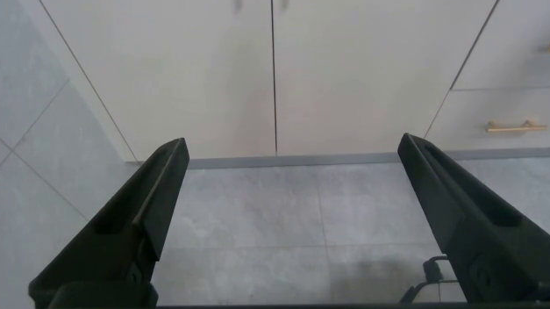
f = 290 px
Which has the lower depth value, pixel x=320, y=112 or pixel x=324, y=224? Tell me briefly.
Pixel x=320, y=112, I think.
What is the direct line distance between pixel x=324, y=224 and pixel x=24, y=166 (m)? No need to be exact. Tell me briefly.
Roughly 0.70 m.
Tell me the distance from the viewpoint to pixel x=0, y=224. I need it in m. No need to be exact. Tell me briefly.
Looks like 0.42 m.
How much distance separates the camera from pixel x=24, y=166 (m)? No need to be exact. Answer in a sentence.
That's 0.46 m.
